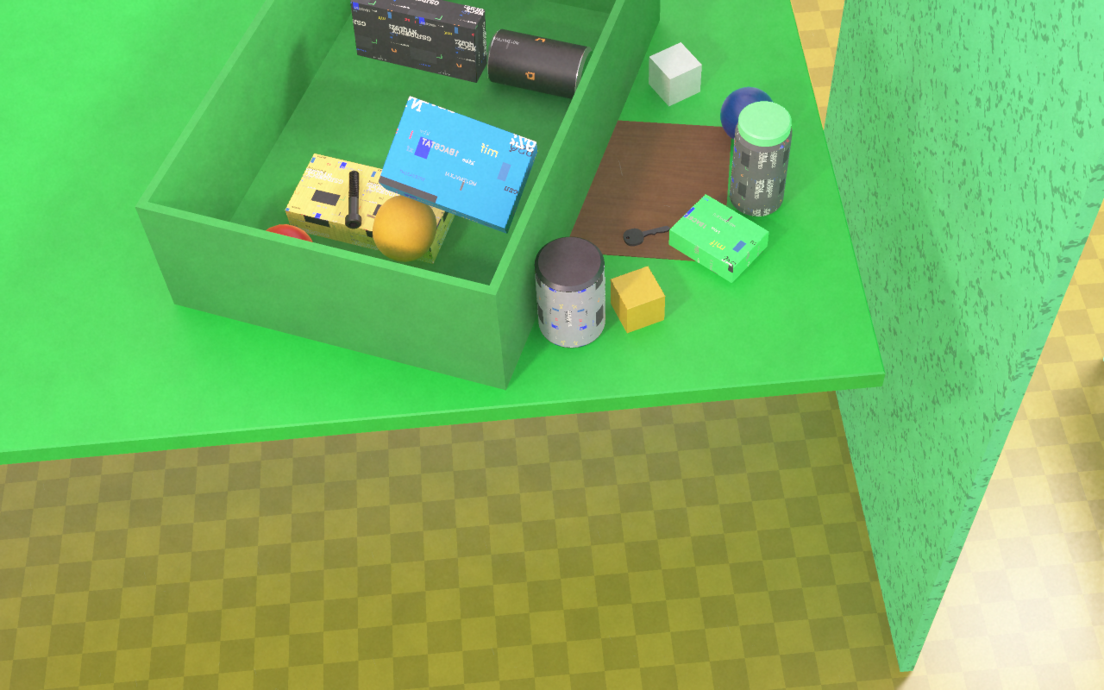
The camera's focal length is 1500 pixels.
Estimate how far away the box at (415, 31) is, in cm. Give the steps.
Real size ≈ 16.5 cm
Endpoints: (353, 17), (486, 47)
Size in the image = √((486 - 353)² + (47 - 17)²) = 136 px
Depth = focal length · real size / size in the image = 1500 · 16.5 / 136 = 182.0 cm
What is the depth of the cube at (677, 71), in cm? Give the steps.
Real size ≈ 6.7 cm
Endpoints: (650, 85), (699, 62)
Size in the image = √((699 - 650)² + (85 - 62)²) = 54 px
Depth = focal length · real size / size in the image = 1500 · 6.7 / 54 = 186.1 cm
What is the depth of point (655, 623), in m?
2.343
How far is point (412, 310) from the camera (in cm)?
155.4
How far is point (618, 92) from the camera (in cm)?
180.9
